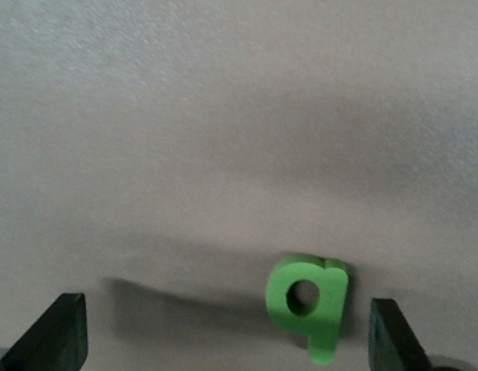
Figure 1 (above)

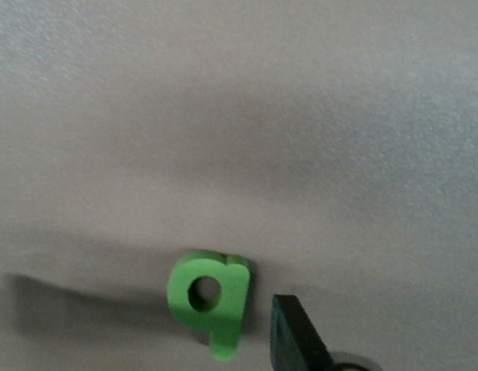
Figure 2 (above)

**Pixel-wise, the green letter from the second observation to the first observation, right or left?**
Right.

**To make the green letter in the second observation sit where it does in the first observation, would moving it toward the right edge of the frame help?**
Yes.

